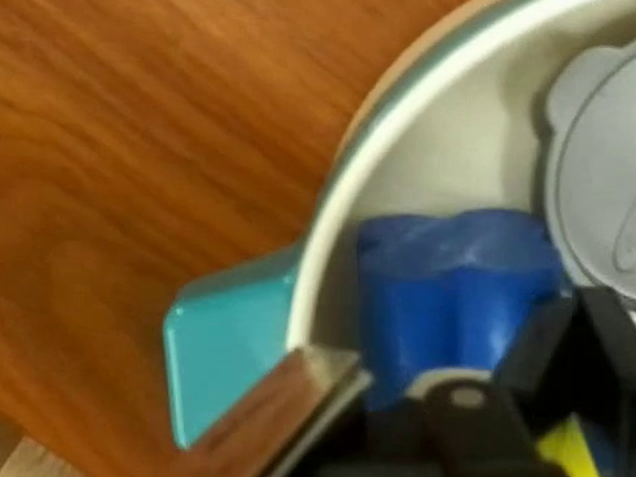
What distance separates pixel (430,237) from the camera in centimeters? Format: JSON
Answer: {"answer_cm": 17.4}
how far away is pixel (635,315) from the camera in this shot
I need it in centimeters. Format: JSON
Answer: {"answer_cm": 19.4}
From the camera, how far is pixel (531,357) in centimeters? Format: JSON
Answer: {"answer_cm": 14.0}
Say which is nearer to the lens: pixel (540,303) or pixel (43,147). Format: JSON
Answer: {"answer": "pixel (540,303)"}
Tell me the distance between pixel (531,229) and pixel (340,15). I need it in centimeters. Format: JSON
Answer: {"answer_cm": 5.6}
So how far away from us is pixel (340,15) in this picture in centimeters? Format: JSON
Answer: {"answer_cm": 19.1}
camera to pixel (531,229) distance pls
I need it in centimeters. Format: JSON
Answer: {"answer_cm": 17.8}
